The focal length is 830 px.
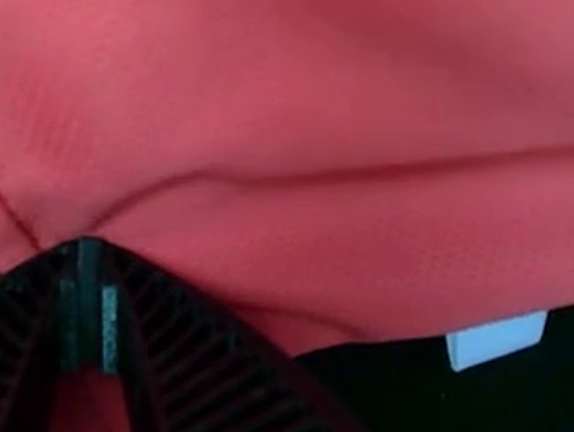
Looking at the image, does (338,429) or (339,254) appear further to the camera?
(339,254)

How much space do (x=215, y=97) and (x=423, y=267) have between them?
0.142 ft

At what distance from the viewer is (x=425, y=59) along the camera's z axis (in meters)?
0.12

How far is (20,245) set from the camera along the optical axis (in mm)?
114

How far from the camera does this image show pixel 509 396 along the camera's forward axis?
0.17 m

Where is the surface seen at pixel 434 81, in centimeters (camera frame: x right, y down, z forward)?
(2.1, -1.9, 12.1)

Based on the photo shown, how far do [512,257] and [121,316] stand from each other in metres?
0.06

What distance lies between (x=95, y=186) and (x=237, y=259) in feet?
0.08

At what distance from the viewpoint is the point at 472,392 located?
0.17 m

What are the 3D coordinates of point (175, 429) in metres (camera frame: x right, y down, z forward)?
(-0.012, 0.022, 0.090)

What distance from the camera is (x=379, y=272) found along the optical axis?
0.430 feet

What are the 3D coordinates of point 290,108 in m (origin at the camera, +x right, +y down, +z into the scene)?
(0.001, -0.015, 0.116)

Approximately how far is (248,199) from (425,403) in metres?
0.06

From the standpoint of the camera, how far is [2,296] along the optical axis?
10.5 cm

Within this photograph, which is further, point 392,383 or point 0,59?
point 392,383

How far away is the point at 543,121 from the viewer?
0.13 meters

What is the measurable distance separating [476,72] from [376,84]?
1.4cm

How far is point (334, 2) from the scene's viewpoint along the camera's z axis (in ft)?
0.37

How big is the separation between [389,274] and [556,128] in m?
0.03

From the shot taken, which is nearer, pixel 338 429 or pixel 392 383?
pixel 338 429

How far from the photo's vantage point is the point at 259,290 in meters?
0.13
